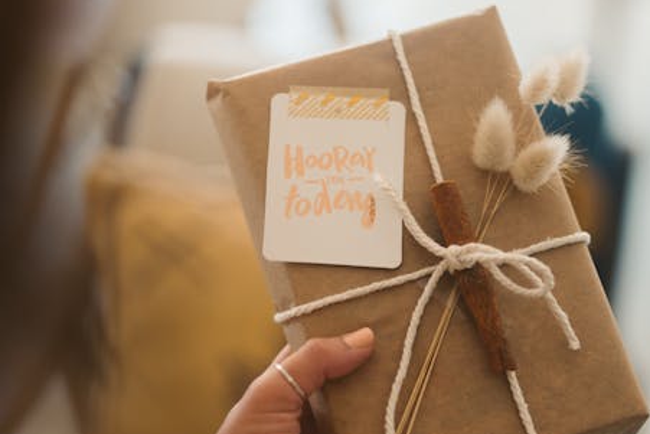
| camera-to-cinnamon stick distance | 66.4 centimetres |
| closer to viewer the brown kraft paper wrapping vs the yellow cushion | the brown kraft paper wrapping |
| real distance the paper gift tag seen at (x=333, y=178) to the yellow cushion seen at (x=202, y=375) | 30.0 centimetres |
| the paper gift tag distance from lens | 66.7 centimetres |
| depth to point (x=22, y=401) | 87.0 centimetres |
